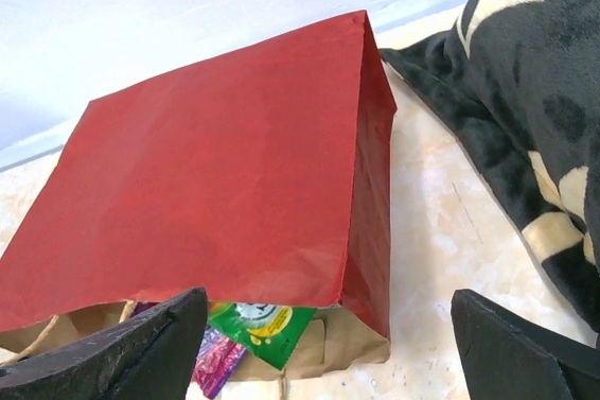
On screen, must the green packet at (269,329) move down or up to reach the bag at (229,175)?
Up
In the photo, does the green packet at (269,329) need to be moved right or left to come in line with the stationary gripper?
Right
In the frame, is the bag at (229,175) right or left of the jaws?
Left
